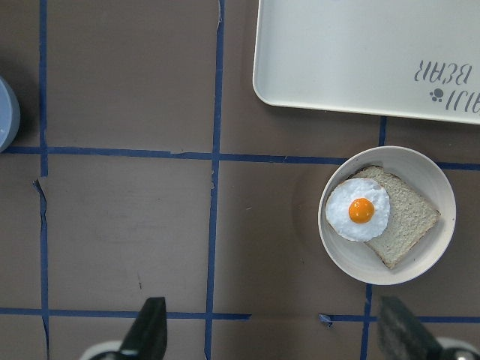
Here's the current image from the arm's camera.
Q: in the gripper's own frame, how should the end effector translate to align with the plate @ <410, 165>?
Answer: Right by 22.9cm and up by 4.4cm.
Is the gripper currently to the right of the bread, so that it must move left? (yes/no)
Answer: No.
you're the gripper. is the egg less than 20cm from your fingertips? (yes/no)
Answer: No.
How far away along the pointing direction is the plate @ <410, 165> from the gripper fingertips?
Answer: Approximately 34.3cm.
From this vantage point, how far off is the bread?
Answer: Approximately 50.0cm.
